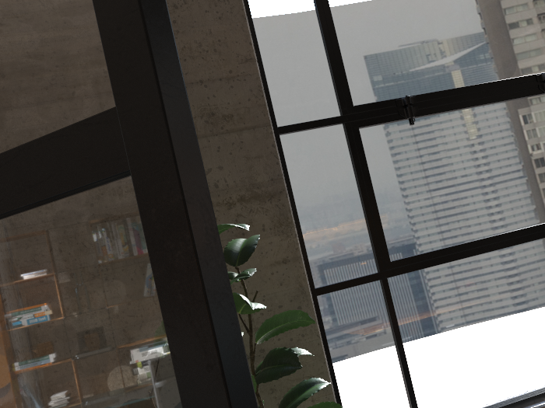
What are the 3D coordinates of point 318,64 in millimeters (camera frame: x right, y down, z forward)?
(178, -546, 2691)

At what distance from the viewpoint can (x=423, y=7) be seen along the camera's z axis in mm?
2827

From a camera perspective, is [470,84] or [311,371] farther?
[470,84]

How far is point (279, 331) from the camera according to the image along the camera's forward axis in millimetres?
1912

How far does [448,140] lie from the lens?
278cm

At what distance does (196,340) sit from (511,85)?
2659 mm

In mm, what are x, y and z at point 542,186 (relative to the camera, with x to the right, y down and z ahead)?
(1132, -72, 2853)

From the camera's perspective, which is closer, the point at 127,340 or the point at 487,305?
the point at 127,340

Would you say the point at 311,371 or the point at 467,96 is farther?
the point at 467,96

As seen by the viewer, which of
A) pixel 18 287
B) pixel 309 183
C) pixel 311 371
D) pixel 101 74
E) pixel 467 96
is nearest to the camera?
pixel 101 74

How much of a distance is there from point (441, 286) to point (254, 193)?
844 mm

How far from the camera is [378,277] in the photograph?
2.63 metres

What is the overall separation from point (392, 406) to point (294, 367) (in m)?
1.09

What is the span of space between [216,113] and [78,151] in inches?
77.6

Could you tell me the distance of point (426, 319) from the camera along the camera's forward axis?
2664 mm

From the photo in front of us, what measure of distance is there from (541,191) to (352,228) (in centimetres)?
86

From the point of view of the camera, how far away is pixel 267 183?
2.51 meters

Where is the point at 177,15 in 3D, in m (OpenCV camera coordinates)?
(-0.34, -0.68, 2.51)

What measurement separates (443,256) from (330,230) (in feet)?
1.55

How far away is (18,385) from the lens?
618 millimetres

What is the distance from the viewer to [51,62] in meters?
0.57

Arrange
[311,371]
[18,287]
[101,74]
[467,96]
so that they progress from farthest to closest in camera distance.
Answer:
1. [467,96]
2. [311,371]
3. [18,287]
4. [101,74]

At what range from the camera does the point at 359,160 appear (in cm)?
267
